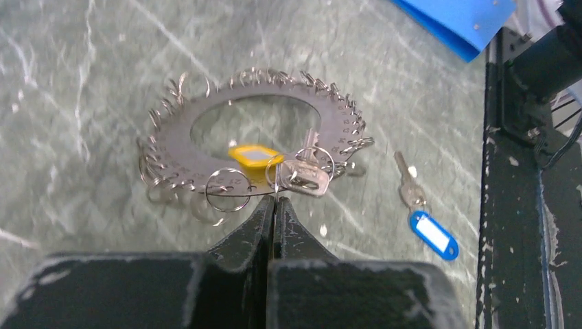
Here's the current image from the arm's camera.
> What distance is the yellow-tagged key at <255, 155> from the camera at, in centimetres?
15.7
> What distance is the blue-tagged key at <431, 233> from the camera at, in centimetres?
24.0
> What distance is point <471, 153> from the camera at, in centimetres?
29.7
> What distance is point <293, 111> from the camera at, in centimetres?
25.6
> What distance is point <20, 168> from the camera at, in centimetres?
18.2
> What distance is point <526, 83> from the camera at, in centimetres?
34.2
